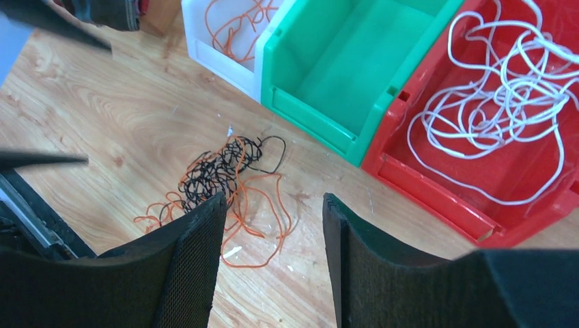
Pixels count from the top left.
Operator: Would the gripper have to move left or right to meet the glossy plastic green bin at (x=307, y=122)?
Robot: right
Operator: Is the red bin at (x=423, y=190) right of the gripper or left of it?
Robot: right
